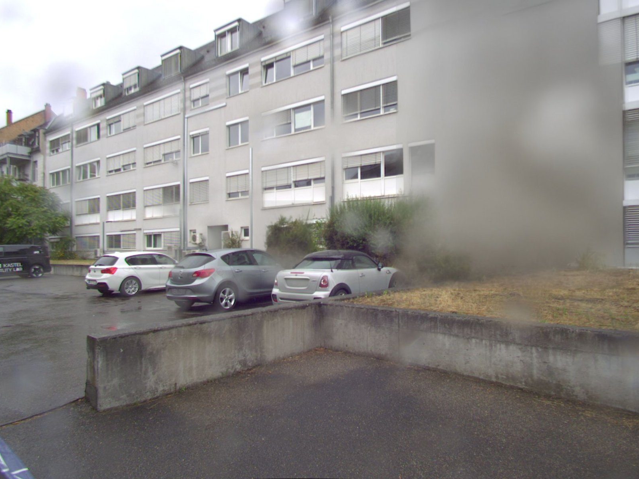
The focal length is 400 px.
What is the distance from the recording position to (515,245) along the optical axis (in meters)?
15.3

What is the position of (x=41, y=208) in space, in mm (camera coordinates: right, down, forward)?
(-23080, -2454, 32108)

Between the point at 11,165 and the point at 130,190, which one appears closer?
the point at 130,190

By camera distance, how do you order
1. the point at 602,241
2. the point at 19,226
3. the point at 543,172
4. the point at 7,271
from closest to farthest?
the point at 602,241
the point at 543,172
the point at 7,271
the point at 19,226

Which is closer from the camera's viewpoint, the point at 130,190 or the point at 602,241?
the point at 602,241

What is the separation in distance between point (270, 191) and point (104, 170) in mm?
17728

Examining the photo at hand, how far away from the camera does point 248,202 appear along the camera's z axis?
74.9 feet

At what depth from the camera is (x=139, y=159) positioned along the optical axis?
29014mm

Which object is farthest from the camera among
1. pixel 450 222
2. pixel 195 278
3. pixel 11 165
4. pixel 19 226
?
pixel 11 165

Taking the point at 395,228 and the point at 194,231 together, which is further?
the point at 194,231

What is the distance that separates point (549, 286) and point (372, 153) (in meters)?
12.1

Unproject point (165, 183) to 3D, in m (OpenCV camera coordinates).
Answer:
(-10.64, -3.75, 27.14)

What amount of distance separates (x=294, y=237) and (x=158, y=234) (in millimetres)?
11871

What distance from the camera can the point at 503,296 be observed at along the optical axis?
626cm

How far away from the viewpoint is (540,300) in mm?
5888

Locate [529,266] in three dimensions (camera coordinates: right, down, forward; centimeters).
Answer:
(614, 78, 1195)

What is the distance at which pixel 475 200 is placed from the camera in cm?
1610

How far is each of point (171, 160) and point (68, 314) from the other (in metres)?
18.4

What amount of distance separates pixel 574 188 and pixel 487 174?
115 inches

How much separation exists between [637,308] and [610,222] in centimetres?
1057

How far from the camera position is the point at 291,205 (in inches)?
842

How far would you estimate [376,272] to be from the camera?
9.12 metres

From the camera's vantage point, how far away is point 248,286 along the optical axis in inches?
389
